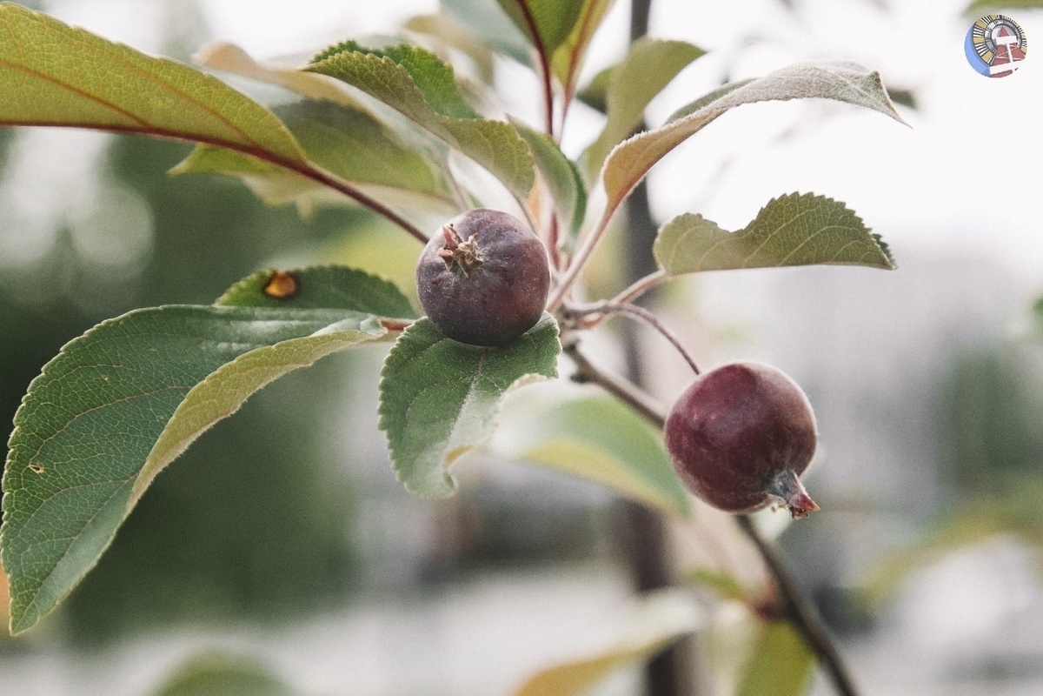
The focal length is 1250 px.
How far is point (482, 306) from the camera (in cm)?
20.5
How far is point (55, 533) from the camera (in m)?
0.200
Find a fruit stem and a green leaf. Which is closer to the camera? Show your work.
Fruit stem: at (640, 317), depth ~ 23.2 cm
Green leaf: at (734, 96), depth ~ 19.2 cm
Compare the depths: 19.2 < 23.2
Closer: green leaf
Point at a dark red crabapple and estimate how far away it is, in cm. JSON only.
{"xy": [744, 438], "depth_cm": 21.4}
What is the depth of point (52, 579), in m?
0.198
